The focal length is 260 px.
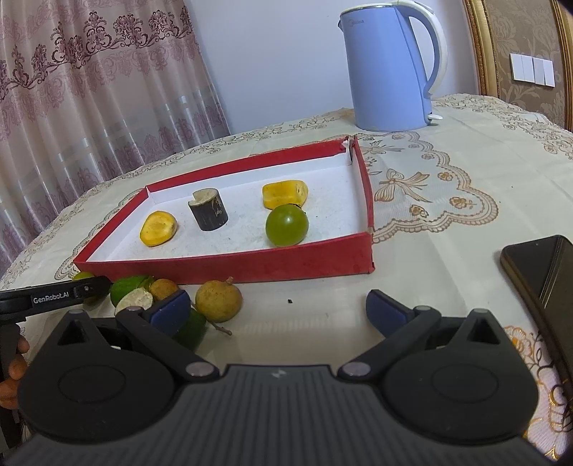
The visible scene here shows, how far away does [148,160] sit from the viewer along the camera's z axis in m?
1.056

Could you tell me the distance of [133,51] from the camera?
35.06 inches

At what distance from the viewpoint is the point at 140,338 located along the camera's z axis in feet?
0.222

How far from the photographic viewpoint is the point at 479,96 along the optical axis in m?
0.540

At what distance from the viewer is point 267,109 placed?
125.6cm

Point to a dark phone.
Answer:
(537, 265)

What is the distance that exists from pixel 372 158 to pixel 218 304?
0.269m

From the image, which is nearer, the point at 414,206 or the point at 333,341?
the point at 333,341

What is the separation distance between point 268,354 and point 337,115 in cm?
55.3

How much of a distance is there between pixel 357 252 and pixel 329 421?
13.3 cm

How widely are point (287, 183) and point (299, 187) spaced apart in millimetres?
13

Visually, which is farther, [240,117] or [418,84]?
[240,117]

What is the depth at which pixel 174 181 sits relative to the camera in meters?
0.383

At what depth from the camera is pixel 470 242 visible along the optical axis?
0.545 ft

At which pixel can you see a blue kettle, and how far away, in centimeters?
(389,72), 36.2 centimeters

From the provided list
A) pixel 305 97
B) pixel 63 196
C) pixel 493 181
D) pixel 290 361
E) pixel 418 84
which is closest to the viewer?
pixel 290 361

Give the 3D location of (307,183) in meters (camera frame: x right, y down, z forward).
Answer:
(0.035, -0.051, 0.309)

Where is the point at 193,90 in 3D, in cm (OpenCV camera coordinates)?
(-45.1, -72.2, 123.5)

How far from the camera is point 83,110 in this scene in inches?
31.48
